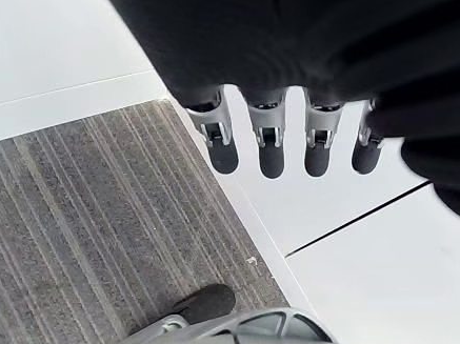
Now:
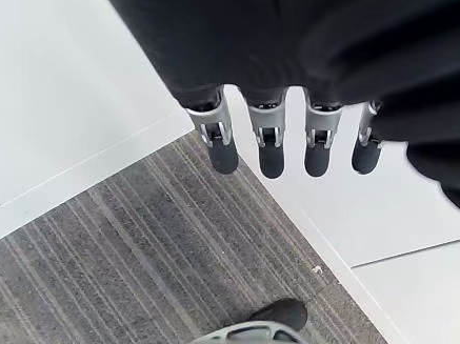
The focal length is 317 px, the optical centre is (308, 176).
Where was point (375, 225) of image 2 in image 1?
[315, 199]
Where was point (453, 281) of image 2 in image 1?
[378, 249]
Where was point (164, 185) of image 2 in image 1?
[103, 149]
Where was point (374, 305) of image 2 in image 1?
[302, 297]
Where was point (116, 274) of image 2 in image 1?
[26, 231]
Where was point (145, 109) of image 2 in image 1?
[103, 57]
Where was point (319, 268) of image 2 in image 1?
[254, 260]
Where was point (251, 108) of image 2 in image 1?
on the gripper
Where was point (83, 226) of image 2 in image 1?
out of view
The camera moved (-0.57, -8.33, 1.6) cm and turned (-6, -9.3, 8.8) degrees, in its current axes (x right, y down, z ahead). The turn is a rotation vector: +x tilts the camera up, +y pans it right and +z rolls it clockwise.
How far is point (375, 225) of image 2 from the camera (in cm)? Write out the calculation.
Match in image 1: (315, 199)
Lens distortion: small
Corrected for the turn = (315, 199) rotated by (6, 9.3, -8.8) degrees = (368, 161)
Disparity in y = 161 - 225 = -64 px
Pixels from centre = 161 - 176 = -15 px
Depth = (focal length × move down - pixels from centre × move ahead) / disparity = (317 × (-8.33) - (-15) × 1.6) / (-64) = (-2640.61 - (-24)) / (-64) = -2616.61 / (-64) = 40.9 cm
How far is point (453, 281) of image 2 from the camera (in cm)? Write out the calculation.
Match in image 1: (378, 249)
Lens distortion: small
Corrected for the turn = (378, 249) rotated by (6, 9.3, -8.8) degrees = (441, 202)
Disparity in y = 202 - 281 = -79 px
Pixels from centre = 202 - 176 = 26 px
Depth = (focal length × move down - pixels from centre × move ahead) / disparity = (317 × (-8.33) - 26 × 1.6) / (-79) = (-2640.61 - 41.6) / (-79) = -2682.21 / (-79) = 34.0 cm
